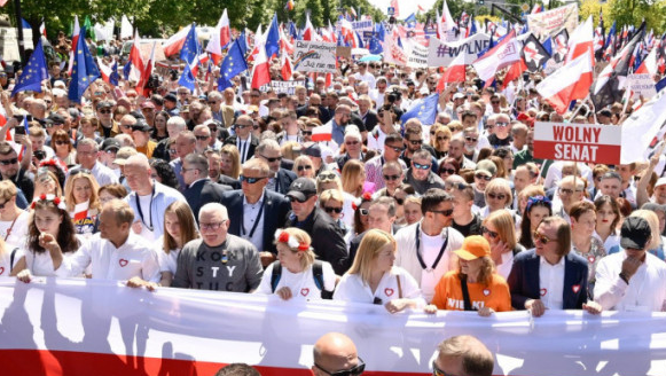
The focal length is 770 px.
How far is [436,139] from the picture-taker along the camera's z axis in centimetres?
1010

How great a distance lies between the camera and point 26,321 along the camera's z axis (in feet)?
17.5

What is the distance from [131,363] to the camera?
5.21 m

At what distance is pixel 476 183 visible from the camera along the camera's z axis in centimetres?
789

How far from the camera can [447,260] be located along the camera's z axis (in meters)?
5.76

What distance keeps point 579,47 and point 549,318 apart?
568cm

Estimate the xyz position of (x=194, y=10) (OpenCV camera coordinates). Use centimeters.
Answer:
(-848, -1090, 4819)

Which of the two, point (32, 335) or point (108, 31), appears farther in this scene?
point (108, 31)

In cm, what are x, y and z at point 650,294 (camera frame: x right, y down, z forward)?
(210, 70, 499)

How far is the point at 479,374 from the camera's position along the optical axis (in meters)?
3.40

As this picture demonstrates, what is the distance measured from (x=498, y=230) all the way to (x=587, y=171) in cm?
330

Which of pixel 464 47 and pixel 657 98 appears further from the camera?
pixel 464 47

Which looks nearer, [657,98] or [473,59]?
[657,98]

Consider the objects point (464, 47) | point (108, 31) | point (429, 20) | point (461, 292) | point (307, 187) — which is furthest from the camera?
point (108, 31)

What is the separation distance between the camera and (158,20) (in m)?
39.5

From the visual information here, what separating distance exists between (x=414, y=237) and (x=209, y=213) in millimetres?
1593

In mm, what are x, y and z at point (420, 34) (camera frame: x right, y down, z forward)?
(2546, -4471, 22376)

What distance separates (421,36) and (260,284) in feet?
58.5

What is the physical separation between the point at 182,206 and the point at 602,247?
3231 millimetres

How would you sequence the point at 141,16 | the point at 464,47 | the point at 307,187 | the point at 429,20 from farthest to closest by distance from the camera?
the point at 141,16 > the point at 429,20 > the point at 464,47 > the point at 307,187

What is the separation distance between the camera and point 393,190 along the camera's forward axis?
7418 millimetres

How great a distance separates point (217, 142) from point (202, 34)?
1144 inches

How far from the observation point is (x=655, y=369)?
482 centimetres
